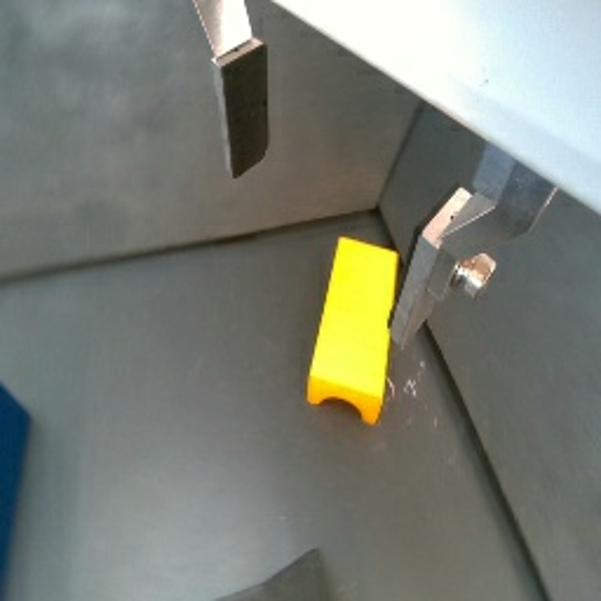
Camera-to-surface at 505,62 range in centimeters? Round it. 6
The surface at 235,299 — depth in centimeters? Round it. 30
Tell me how far into the scene the surface at 414,170 sits, measured from the camera. In centimeters, please. Round it. 32
what is distance of the surface at 466,240 to the camera
In centimeters, please. Round it. 10
For this image, determine the depth of the surface at 158,320. In centimeters, please. Round it. 29
How far is the surface at 592,311 from where the picture was taken in centimeters? Round it. 21
distance from camera to the surface at 482,515 in centimeters? Round it. 22
Give me the direct distance from the surface at 235,299 to the surface at 466,240. In centimeters, please. Round it. 22
